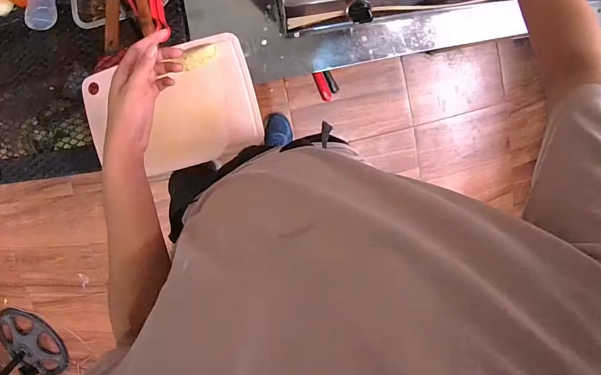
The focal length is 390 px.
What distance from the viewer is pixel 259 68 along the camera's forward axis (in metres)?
0.724

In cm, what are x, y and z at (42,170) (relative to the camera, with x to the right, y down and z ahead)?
(-55.7, -1.2, 70.9)

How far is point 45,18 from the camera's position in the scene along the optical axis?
56.1 centimetres

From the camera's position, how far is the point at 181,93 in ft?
2.306

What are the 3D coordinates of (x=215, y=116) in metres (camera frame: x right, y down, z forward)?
(-0.162, -0.135, 0.718)

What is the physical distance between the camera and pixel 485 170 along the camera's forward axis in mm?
1566

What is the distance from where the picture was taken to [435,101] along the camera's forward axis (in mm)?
1521

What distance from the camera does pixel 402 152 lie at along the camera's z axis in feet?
5.073

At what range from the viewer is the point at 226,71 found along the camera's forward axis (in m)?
0.698

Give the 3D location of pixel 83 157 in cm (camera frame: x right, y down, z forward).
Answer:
(-45.9, -4.8, 73.2)

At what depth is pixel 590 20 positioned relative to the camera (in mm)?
279

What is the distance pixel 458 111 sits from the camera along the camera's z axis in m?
1.535
